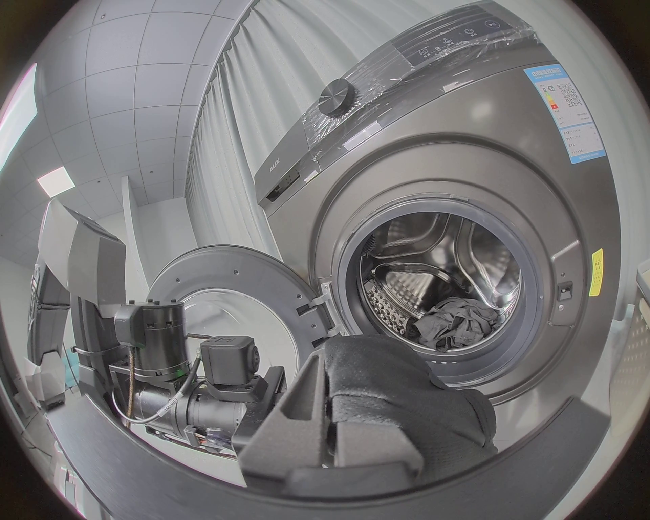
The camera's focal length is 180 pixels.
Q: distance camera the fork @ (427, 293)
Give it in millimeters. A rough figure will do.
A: Fork not visible.
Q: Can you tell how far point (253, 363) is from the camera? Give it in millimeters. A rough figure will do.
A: 112
